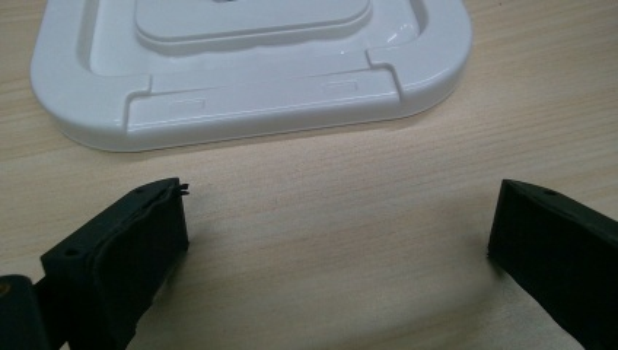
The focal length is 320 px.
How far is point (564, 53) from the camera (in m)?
0.135
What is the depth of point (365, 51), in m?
0.122
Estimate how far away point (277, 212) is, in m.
0.104
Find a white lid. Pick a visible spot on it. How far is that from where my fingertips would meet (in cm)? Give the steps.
Where the fingertips would meet: at (336, 196), depth ≈ 11.4 cm
White lid: at (163, 73), depth ≈ 12.5 cm
Forward = object depth − fingertip depth = 12.5 − 11.4 = 1.1 cm
Right of the fingertips ≈ -6.7 cm
Down from the fingertips ≈ -4.8 cm
Total distance = √(forward² + right² + down²) = √(1.1² + (-6.7)² + (-4.8)²) = 8.3 cm
